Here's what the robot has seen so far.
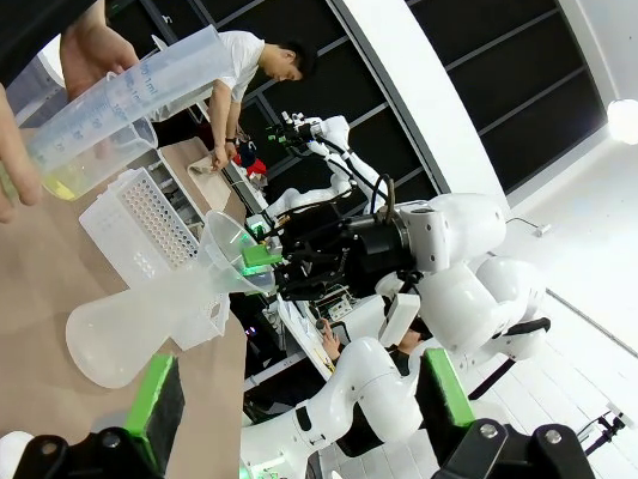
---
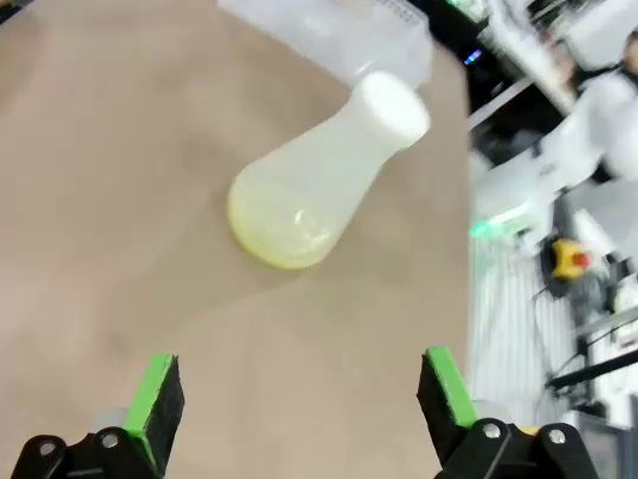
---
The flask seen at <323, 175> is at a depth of 0.29 m.
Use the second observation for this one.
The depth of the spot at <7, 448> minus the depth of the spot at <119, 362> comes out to -0.07 m.
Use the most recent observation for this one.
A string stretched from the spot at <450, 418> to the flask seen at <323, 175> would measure 0.21 m.
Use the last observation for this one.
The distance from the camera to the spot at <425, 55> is 0.56 m.
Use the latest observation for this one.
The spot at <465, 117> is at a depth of 0.71 m.
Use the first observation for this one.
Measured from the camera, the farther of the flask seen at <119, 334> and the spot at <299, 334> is the spot at <299, 334>.
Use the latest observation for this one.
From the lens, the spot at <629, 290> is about 1.10 m away.
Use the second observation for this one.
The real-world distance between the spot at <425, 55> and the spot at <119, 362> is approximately 0.54 m.
